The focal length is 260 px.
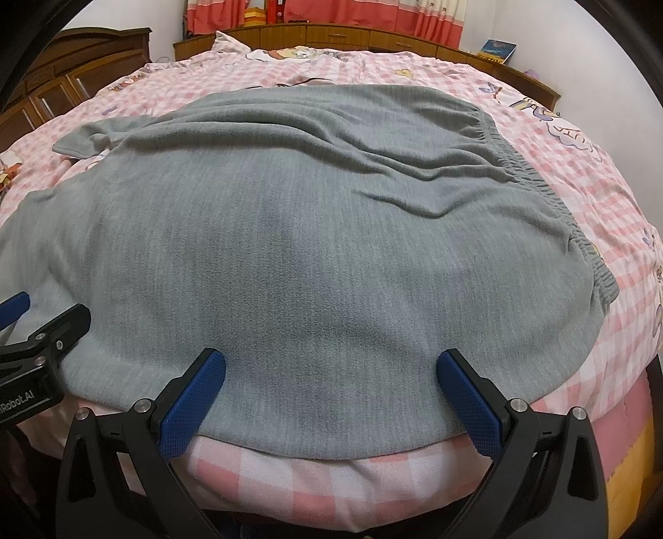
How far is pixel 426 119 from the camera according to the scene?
9.74 inches

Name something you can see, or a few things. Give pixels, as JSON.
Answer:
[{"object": "waistband", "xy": [559, 199]}]

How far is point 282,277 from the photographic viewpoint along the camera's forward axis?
0.326ft

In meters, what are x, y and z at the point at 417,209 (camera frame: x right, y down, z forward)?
(0.049, -0.039, 0.135)

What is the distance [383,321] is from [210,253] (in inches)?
3.07

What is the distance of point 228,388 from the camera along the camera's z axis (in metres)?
0.092

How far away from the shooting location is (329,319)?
97 millimetres

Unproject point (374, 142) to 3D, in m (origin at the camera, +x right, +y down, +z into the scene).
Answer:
(0.036, -0.114, 0.189)

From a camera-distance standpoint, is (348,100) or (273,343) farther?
(348,100)

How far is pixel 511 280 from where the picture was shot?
0.109m

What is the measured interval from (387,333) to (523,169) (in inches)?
8.22

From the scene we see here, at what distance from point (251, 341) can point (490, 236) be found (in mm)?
133

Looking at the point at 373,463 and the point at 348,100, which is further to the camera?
the point at 348,100

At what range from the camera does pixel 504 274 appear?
0.363 ft

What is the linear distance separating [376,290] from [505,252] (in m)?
0.082

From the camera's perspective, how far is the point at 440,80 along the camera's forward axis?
440 millimetres

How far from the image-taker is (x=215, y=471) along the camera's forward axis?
6.7 cm

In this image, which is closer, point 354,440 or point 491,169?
point 354,440
